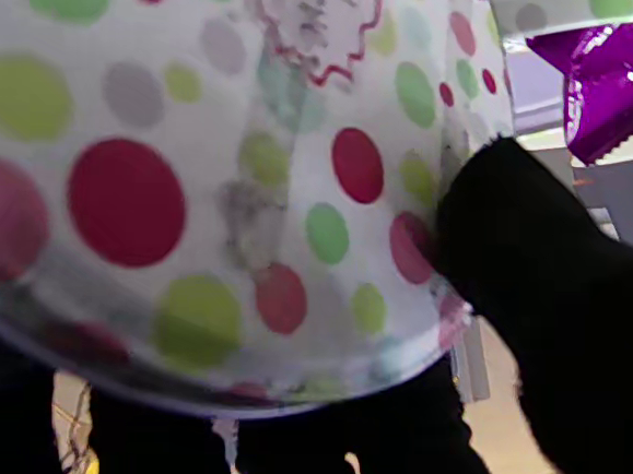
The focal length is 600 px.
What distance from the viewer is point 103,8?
0.064 meters

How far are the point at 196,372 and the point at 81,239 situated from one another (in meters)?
0.019

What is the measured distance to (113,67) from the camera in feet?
0.209

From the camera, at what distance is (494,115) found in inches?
4.81

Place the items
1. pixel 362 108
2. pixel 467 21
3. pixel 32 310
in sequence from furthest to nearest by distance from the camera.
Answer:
pixel 467 21, pixel 362 108, pixel 32 310

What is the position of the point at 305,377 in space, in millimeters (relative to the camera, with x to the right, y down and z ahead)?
(-2, 19, 81)

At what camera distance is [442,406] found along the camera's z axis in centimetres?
10.6

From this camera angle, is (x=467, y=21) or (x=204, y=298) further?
(x=467, y=21)

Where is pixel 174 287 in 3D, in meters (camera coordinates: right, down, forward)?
(-0.016, 0.006, 0.066)

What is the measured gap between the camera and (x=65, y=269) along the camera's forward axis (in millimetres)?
60

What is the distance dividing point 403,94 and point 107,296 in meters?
0.061

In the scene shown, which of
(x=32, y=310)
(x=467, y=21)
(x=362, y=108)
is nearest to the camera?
(x=32, y=310)

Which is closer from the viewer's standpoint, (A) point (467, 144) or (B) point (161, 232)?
(B) point (161, 232)

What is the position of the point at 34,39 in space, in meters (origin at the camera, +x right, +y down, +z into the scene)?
(-0.030, -0.021, 0.061)

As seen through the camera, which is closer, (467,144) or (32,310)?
(32,310)

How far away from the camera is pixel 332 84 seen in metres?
0.090

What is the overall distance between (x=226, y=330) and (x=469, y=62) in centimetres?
7.8

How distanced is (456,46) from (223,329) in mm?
76

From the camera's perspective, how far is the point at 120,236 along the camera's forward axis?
0.209ft

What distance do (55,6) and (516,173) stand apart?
65mm

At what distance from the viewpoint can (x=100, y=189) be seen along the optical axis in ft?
0.206

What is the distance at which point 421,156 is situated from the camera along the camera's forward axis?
101mm
